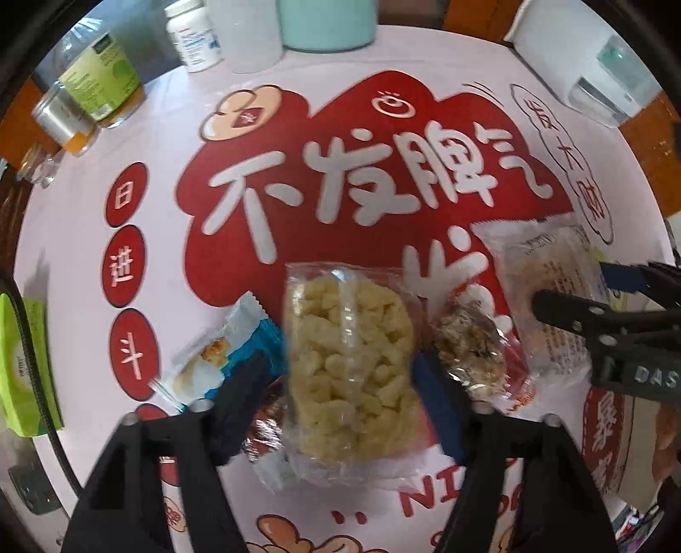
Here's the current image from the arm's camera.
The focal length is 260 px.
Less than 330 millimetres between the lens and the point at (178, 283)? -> yes
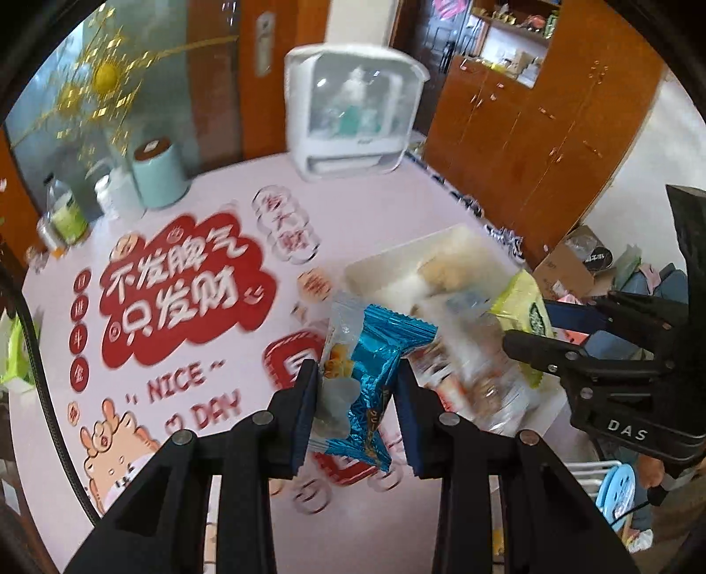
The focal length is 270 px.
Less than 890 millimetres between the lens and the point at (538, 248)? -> no
